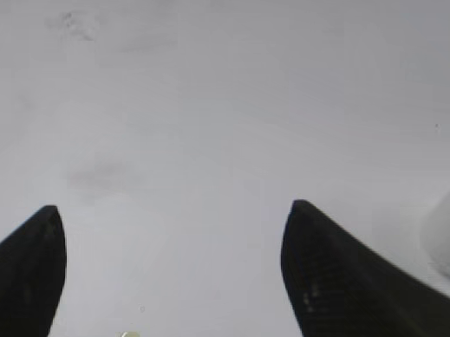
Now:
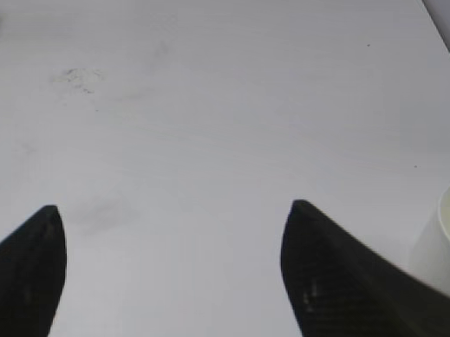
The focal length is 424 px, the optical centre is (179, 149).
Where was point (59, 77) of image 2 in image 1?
[56, 21]
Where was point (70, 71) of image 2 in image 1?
[68, 14]
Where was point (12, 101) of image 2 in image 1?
[5, 47]
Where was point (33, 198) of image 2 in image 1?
[30, 155]
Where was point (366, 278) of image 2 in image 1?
on the gripper
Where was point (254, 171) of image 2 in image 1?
[263, 134]
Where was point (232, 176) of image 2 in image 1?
[240, 139]
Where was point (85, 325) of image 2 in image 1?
[85, 289]
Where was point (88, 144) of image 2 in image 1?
[88, 98]
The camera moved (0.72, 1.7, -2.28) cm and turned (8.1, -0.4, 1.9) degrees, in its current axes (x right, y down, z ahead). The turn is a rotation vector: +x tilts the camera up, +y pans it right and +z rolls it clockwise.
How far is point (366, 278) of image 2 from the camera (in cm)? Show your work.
Match in image 1: it moves with the camera, so can't triangulate
Estimated depth ≈ 8.2 cm
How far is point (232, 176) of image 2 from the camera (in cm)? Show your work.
Match in image 1: (240, 139)
Lens distortion: small
Corrected for the turn = (240, 139) rotated by (-8.1, 0.4, -1.9) degrees = (244, 197)
Disparity in y = 197 − 176 = 21 px
Pixels from centre = 197 − 149 = 48 px
Depth = (focal length × move down − pixels from centre × move ahead) ÷ disparity = (424 × 1.7 − 48 × (-2.28)) ÷ 21 = (720.8 − (-109.44)) ÷ 21 = 830.24 ÷ 21 = 39.5 cm
